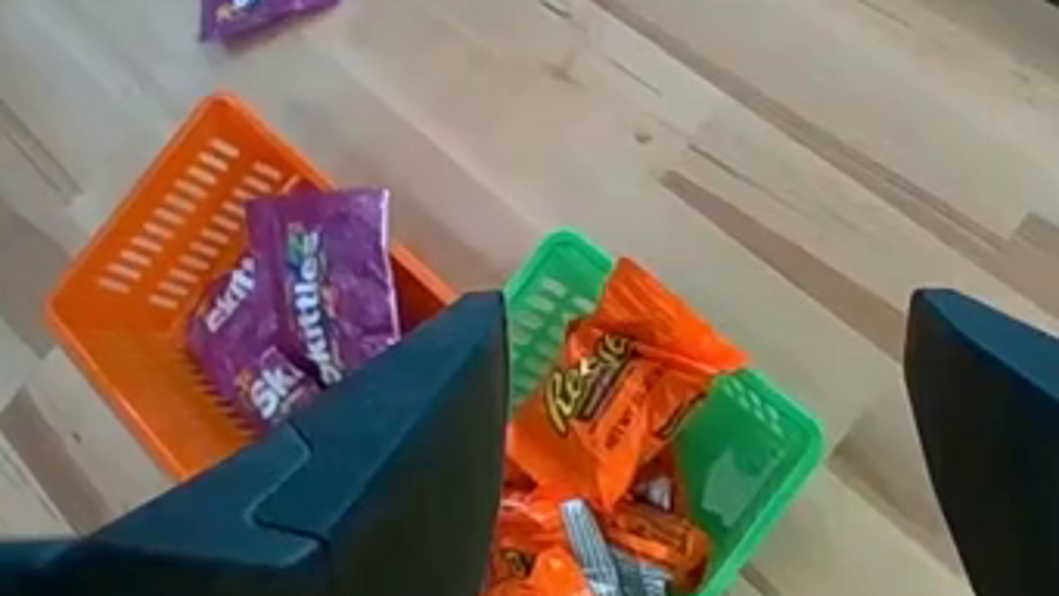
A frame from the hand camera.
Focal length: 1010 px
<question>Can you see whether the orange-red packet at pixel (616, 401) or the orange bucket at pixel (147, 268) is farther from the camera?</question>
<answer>The orange bucket sits farther back.</answer>
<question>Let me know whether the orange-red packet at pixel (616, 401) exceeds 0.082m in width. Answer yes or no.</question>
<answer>no</answer>
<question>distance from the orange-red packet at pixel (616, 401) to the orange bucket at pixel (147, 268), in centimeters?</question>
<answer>About 22.2cm apart.</answer>
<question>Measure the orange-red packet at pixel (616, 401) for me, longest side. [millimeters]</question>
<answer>I'd guess 75mm.</answer>
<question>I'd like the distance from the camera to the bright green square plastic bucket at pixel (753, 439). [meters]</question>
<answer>I'd say 0.333m.</answer>
